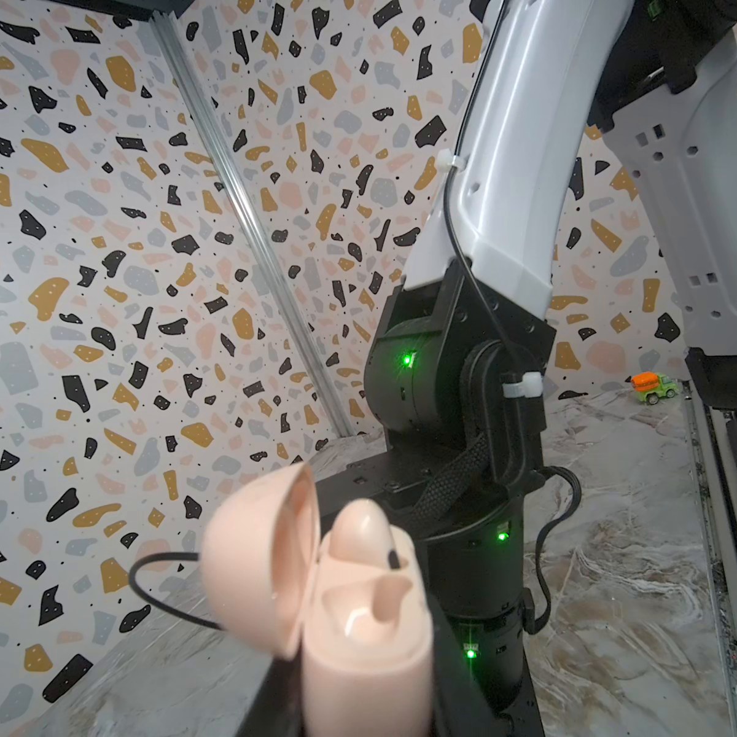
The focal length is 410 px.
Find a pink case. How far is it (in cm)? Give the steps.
Pixel: (301, 592)
Endpoints: (276, 656), (413, 547)
Span in the image = √((413 − 276)² + (656 − 547)²) = 175 px
Actual span ≈ 3.2 cm
Distance from the camera = focal length × actual span / span in the image = 410 × 3.2 / 175 = 7.5 cm
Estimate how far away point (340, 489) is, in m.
0.178
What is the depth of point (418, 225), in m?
0.801
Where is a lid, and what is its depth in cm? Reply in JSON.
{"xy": [260, 546], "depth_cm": 6.7}
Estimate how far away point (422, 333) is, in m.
0.183
